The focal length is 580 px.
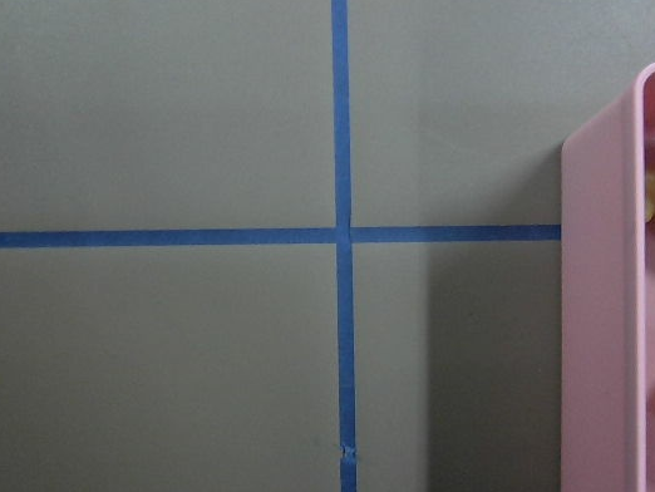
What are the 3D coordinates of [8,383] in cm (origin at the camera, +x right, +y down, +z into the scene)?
(-19.4, 8.3, 35.2)

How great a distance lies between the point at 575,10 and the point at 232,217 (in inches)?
9.87

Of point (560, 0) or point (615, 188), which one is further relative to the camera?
point (560, 0)

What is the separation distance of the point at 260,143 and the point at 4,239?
0.166 metres

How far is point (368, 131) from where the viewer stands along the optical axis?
0.364m

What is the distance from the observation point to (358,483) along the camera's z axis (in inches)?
13.95

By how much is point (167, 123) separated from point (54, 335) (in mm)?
146

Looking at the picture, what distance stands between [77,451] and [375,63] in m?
0.300

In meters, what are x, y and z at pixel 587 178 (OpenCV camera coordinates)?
(0.144, -0.037, 0.323)

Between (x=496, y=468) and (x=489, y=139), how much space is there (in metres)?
0.204

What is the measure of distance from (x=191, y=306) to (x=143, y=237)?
51mm

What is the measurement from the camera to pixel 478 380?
0.359 m

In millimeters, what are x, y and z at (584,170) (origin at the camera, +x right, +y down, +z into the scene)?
(143, -42, 327)

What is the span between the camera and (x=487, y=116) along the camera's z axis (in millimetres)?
366

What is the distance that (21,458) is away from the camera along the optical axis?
350 mm

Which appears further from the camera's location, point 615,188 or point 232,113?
point 232,113

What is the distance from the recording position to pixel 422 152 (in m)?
0.365

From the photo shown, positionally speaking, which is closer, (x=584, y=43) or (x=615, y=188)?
(x=615, y=188)

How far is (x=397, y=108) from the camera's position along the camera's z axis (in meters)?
0.365

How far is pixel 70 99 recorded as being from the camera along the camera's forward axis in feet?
1.183

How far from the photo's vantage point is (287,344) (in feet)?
1.173
